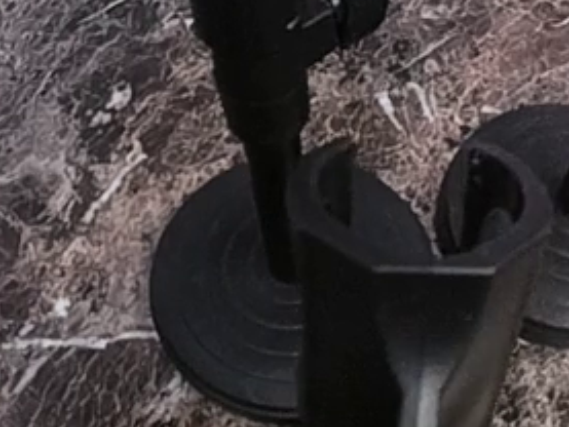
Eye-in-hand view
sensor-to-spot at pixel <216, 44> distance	146 millimeters
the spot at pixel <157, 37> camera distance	351 millimeters
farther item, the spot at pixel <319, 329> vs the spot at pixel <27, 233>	The spot at pixel <27, 233>
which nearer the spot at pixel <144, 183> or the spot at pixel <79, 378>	The spot at pixel <79, 378>
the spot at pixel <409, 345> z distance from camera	89 millimeters
